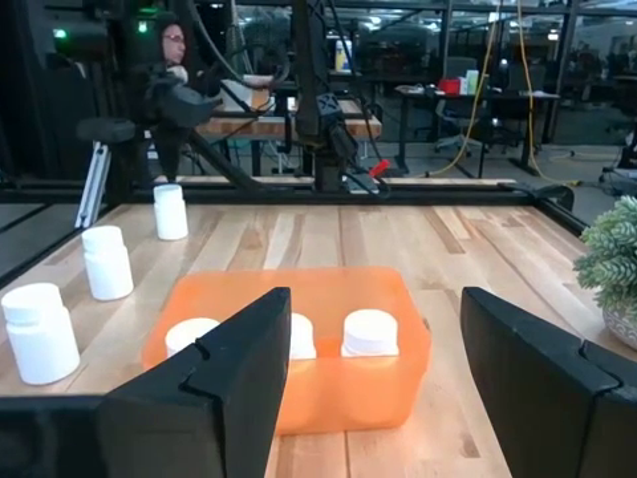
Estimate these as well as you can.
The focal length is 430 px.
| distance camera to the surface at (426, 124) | 384.6 centimetres. |
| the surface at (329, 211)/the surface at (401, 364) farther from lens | The surface at (329, 211). |
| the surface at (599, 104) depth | 371.2 centimetres. |
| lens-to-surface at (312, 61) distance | 65.7 centimetres. |
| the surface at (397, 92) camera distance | 364.1 centimetres. |
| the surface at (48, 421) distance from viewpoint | 3.7 centimetres. |
